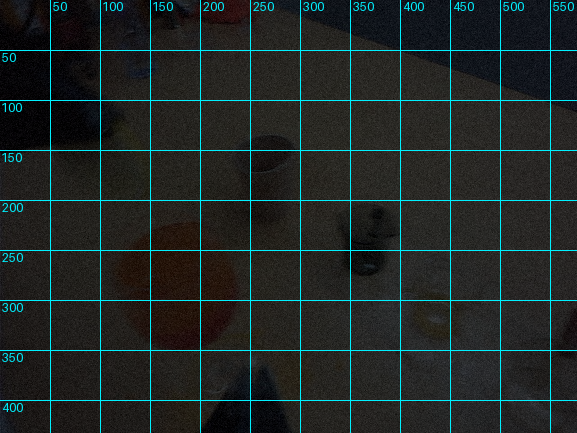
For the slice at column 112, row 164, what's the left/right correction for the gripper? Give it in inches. Left: 4 inches
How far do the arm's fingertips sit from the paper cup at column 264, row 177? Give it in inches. 15 inches
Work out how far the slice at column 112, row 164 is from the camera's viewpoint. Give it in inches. 10 inches
